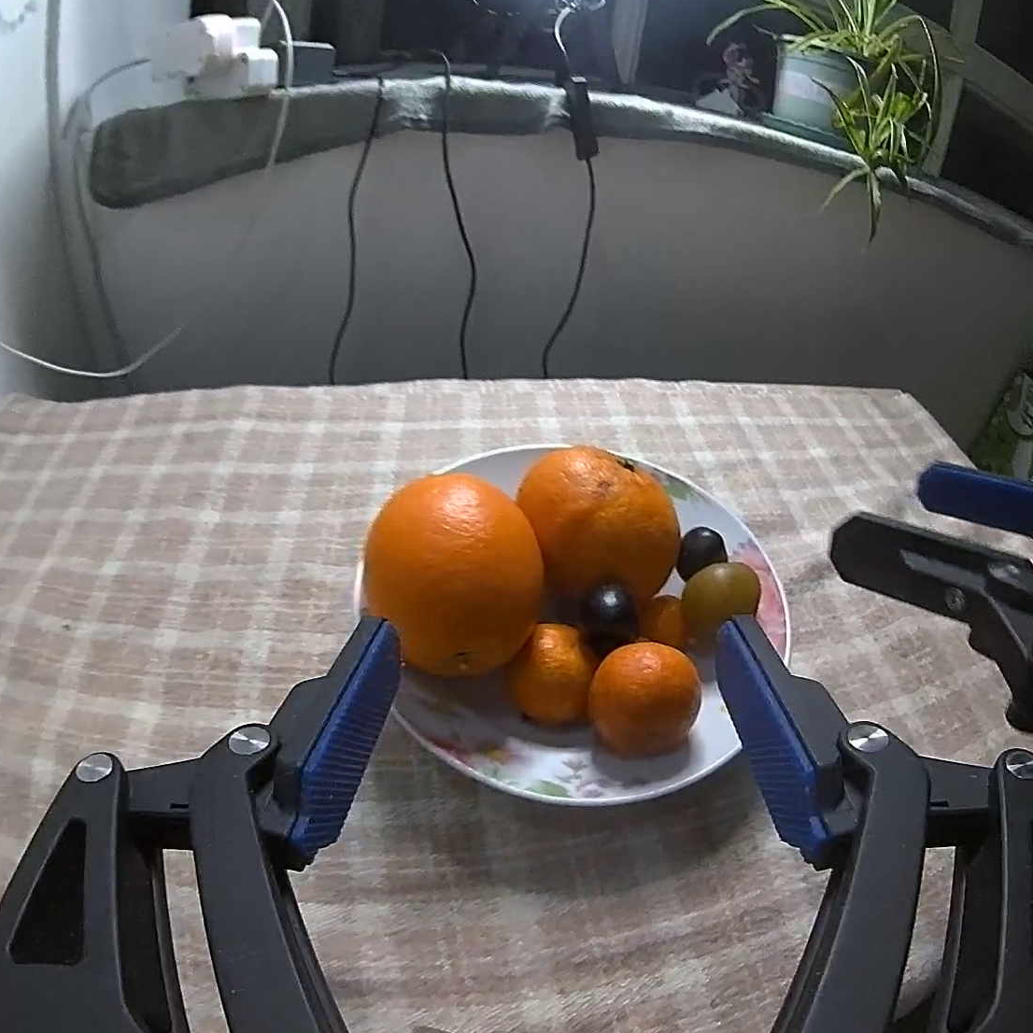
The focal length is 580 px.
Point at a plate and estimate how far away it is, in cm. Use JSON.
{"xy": [468, 725], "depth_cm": 18.2}
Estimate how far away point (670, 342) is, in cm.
54.4
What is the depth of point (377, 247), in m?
0.439
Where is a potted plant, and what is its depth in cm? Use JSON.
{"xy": [884, 105], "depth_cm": 32.6}
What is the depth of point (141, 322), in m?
0.436
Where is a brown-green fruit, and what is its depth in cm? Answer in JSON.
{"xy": [728, 589], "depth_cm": 21.3}
